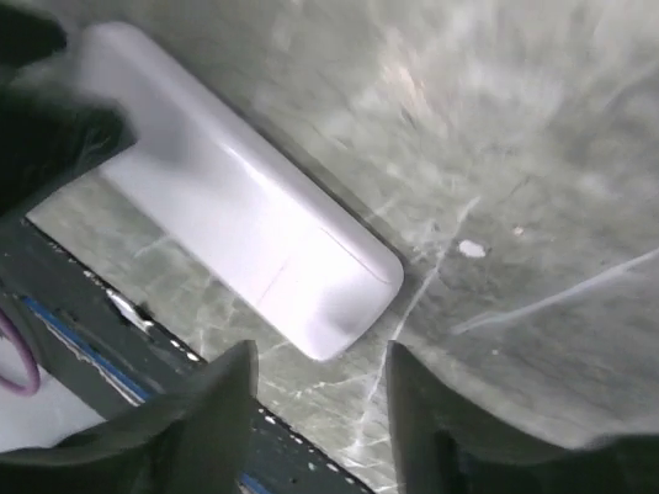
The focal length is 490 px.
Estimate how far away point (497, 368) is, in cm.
16.7
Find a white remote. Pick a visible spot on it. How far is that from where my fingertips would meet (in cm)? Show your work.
Where the fingertips would meet: pixel (319, 353), depth ~ 14.9 cm
White remote: pixel (271, 234), depth ~ 16.2 cm
Forward = object depth - fingertip depth = 16.2 - 14.9 = 1.3 cm
Right of the fingertips ~ -1.6 cm
Down from the fingertips ~ -3.8 cm
Straight-line distance = sqrt(forward**2 + right**2 + down**2) = sqrt(1.3**2 + (-1.6)**2 + (-3.8)**2) = 4.3 cm
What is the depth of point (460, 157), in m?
0.139
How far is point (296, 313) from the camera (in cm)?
17.3
